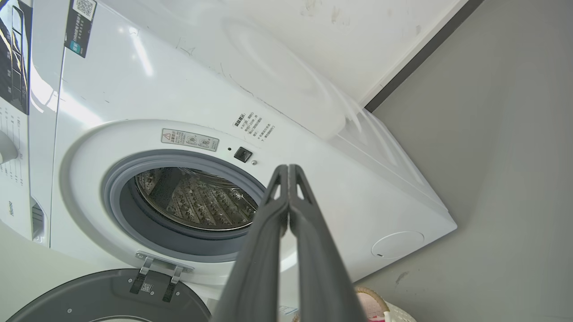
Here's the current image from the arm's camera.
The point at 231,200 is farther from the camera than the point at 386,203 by 17.9 in.
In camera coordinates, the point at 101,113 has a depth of 11.2 in.
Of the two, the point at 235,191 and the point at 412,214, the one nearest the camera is the point at 412,214.
